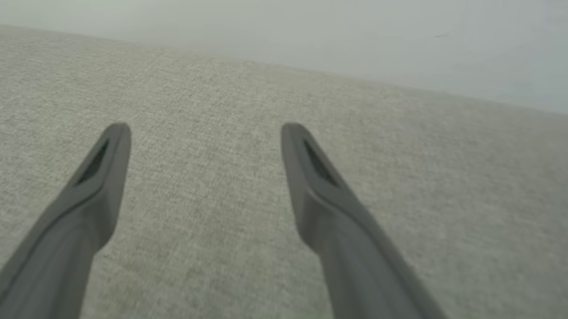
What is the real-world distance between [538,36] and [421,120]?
0.272 m

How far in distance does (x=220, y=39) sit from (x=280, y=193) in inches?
14.44

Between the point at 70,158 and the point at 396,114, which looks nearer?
the point at 70,158

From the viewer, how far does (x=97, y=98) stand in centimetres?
19.5

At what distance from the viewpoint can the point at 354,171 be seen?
0.567ft

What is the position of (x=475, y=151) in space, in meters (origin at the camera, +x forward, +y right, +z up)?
(0.203, 0.090, 0.005)

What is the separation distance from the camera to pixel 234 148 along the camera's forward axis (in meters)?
0.175

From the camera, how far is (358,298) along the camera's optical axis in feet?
0.239

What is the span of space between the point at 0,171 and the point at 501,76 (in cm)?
46.2

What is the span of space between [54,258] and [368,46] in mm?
428

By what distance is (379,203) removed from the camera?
0.158 metres

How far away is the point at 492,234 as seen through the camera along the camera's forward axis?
0.154 metres

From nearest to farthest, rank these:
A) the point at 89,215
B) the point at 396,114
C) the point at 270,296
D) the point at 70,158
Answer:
1. the point at 89,215
2. the point at 270,296
3. the point at 70,158
4. the point at 396,114

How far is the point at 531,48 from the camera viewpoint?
1.370 feet

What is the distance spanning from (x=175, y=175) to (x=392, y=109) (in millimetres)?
136

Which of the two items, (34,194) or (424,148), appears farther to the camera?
(424,148)

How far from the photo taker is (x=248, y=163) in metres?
0.166

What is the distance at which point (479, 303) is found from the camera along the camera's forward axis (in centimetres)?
12.9

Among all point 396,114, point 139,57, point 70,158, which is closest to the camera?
point 70,158

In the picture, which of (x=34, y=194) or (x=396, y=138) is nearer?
(x=34, y=194)

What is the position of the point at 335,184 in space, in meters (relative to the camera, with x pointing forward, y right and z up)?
(0.090, 0.011, -0.005)

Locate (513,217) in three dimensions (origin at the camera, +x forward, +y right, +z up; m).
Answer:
(0.164, 0.085, -0.021)

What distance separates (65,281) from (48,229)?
0.037ft
